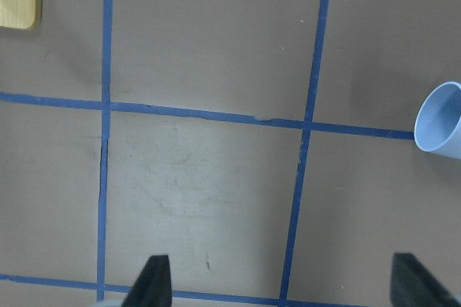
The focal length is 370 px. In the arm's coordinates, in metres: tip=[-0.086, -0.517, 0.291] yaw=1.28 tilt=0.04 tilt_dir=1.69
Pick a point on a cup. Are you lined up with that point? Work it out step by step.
Cup: pixel (455, 135)
Spot straight below the gripper: (259, 159)
Gap right in the image ≈ 0.195 m
Gap up in the image ≈ 0.031 m
Image right, in the arm's axes = (cos(yaw), sin(yaw)) = (cos(1.28), sin(1.28)) = (0.287, 0.958)
Image up, in the arm's axes = (-sin(yaw), cos(yaw)) = (-0.958, 0.287)
Move = gap right * image right + gap up * image up = 0.195 * (0.287, 0.958) + 0.031 * (-0.958, 0.287) = (0.026, 0.196) m
Goal = tip + move = (-0.086, -0.517) + (0.026, 0.196) = (-0.060, -0.321) m
Length of the move = sqrt(0.026^2 + 0.196^2) = 0.198 m
Lined up (within 0.02 m)? 0.198 >= 0.02, so no
